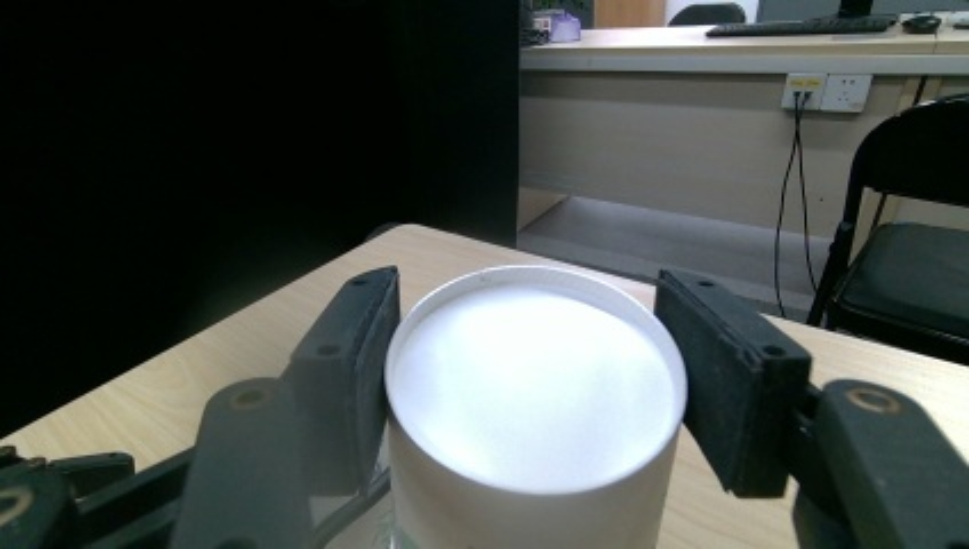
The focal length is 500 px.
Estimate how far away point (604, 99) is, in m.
1.50
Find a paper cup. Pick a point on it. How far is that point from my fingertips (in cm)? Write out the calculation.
Where the fingertips would meet: at (522, 302), depth ≈ 11.2 cm
Paper cup: at (535, 376), depth ≈ 8.5 cm
Forward = object depth − fingertip depth = 8.5 − 11.2 = -2.7 cm
Right of the fingertips ≈ 0.0 cm
Down from the fingertips ≈ 1.1 cm
Total distance = √(forward² + right² + down²) = √((-2.7)² + 0.0² + 1.1²) = 2.9 cm
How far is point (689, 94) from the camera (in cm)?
134.4
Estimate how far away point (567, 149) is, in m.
1.65
